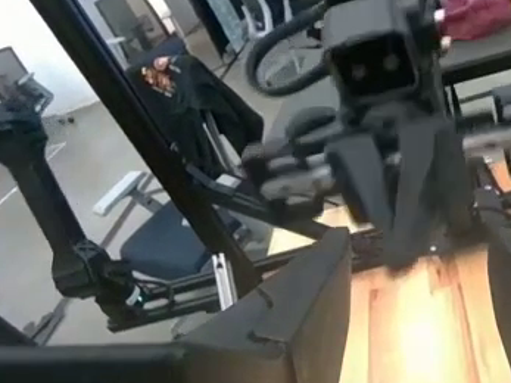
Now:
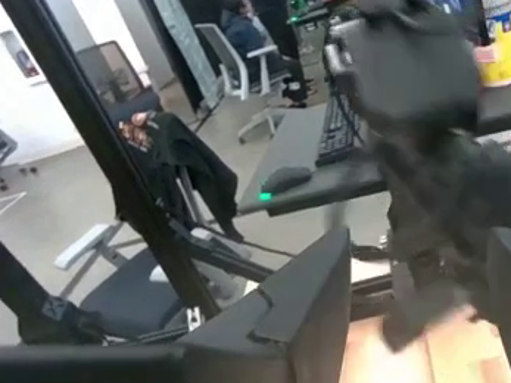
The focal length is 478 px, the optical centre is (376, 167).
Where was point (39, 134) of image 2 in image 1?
[74, 85]
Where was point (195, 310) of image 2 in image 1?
[220, 256]
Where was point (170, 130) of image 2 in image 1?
[192, 74]
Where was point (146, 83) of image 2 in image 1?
[171, 28]
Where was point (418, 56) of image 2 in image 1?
moved
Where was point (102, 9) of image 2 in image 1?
out of view
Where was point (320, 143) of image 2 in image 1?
hidden
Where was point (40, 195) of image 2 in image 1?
[79, 144]
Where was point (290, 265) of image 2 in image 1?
on the gripper
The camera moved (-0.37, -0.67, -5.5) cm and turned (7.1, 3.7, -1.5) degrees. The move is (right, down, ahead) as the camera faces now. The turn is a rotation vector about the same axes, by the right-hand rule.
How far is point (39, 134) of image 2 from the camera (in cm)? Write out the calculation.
In image 1: (74, 85)
Lens distortion: too large to triangulate
Depth by eye ≈ 519.1 cm
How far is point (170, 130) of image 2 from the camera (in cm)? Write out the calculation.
In image 1: (192, 74)
Lens distortion: small
With the camera's turn undone = (192, 74) rotated by (-7.1, -3.7, 1.5) degrees = (161, 127)
Shift in x = 161 - 170 = -9 px, too small to triangulate
Depth by eye ≈ 172.8 cm
